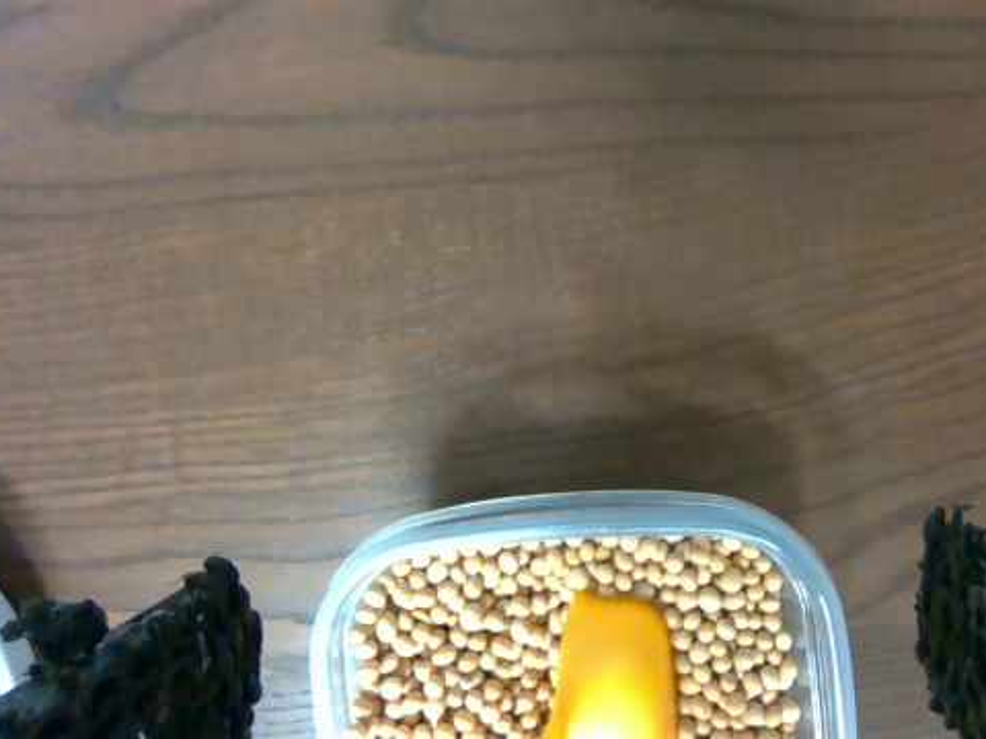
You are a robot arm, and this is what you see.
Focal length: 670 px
How far is the yellow scoop from my fingertips (cm)? A rough figure will do. Don't use digits.
Answer: eleven centimetres
